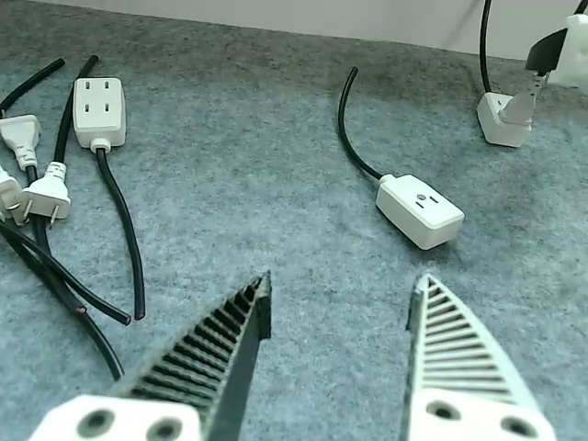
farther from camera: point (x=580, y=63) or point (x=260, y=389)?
point (x=580, y=63)

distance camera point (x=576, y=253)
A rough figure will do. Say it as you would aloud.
twenty-seven centimetres

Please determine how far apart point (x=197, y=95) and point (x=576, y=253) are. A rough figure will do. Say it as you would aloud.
twenty-nine centimetres

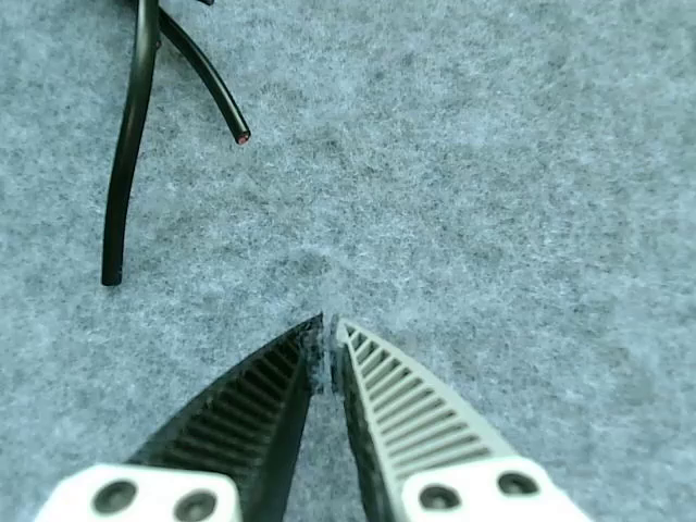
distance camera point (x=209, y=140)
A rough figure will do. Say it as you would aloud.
fourteen centimetres

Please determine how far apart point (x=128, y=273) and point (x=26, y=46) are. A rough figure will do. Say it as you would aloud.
eight centimetres

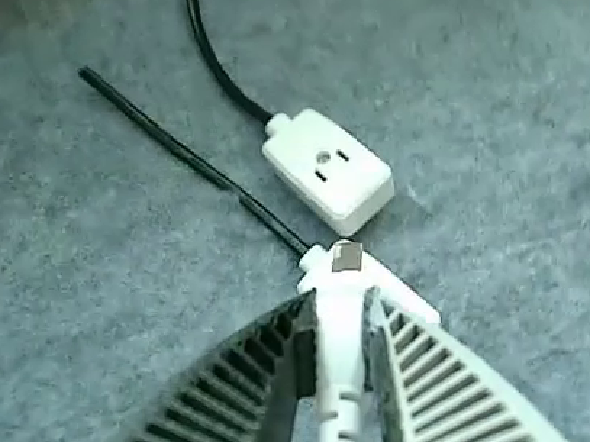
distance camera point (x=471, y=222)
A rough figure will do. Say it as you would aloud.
twenty-seven centimetres

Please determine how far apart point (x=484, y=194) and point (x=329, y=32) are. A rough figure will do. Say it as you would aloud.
eleven centimetres

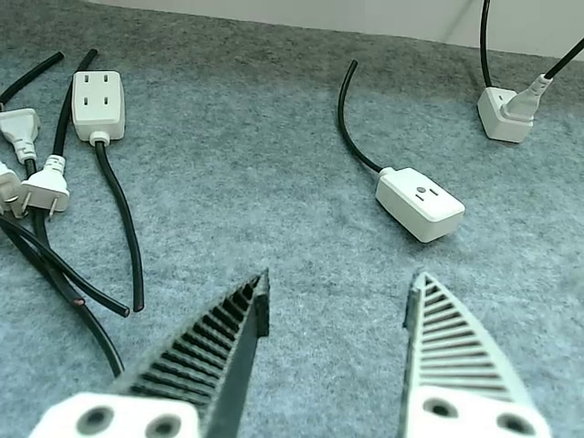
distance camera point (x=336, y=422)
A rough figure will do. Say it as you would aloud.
eighteen centimetres

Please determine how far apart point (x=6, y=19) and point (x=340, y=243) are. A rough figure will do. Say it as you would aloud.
thirty-five centimetres

